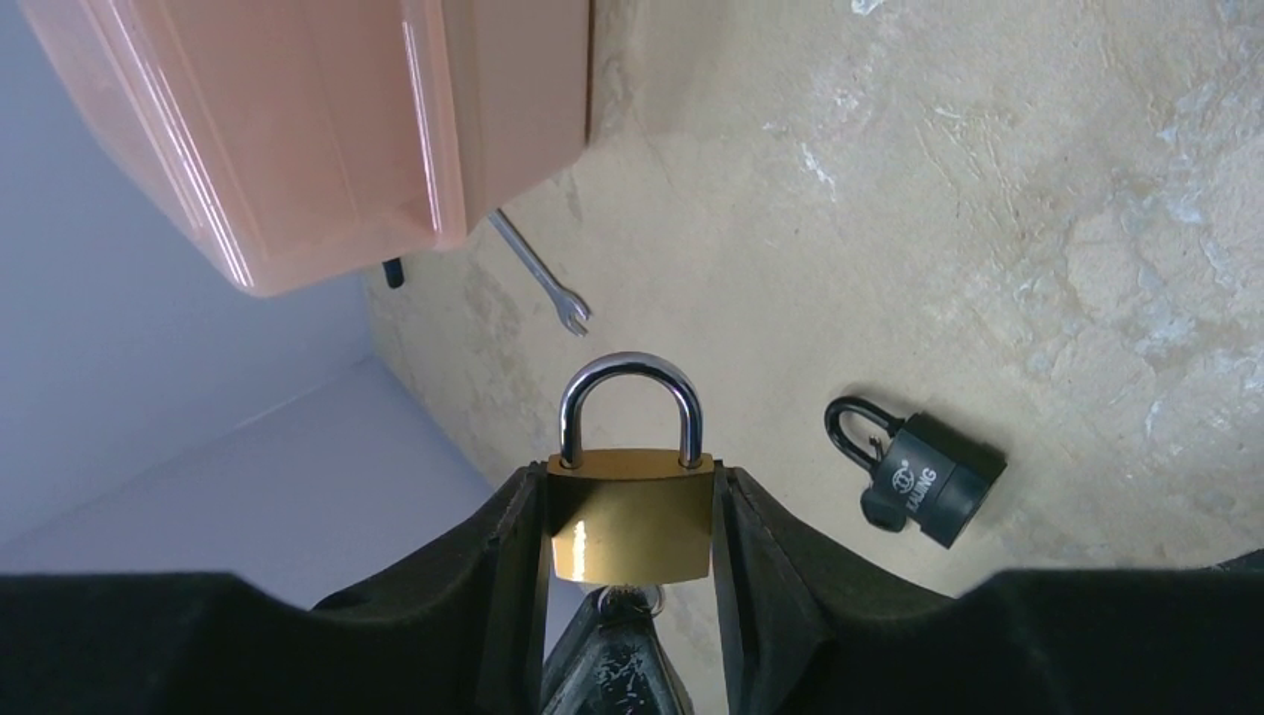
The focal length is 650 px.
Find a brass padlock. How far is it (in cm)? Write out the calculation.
Location: (629, 495)
Opposite edges: (631, 353), (631, 584)
Span in the image = 584 - 353 = 231 px
Actual span ≈ 5.2 cm
Distance from the camera = focal length × actual span / span in the image = 650 × 5.2 / 231 = 14.6 cm
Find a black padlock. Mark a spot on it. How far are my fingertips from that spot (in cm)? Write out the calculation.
Where the fingertips would meet: pixel (635, 481), depth ≈ 14.8 cm
Black padlock: pixel (936, 469), depth ≈ 30.4 cm
Forward = object depth - fingertip depth = 30.4 - 14.8 = 15.6 cm
Right of the fingertips ≈ 14.0 cm
Down from the fingertips ≈ 2.3 cm
Total distance = √(forward² + right² + down²) = √(15.6² + 14.0² + 2.3²) = 21.1 cm
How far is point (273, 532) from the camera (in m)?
0.811
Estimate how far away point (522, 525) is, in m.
0.112
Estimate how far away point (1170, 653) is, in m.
0.032
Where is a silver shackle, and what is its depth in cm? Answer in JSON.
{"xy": [625, 364], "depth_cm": 14.2}
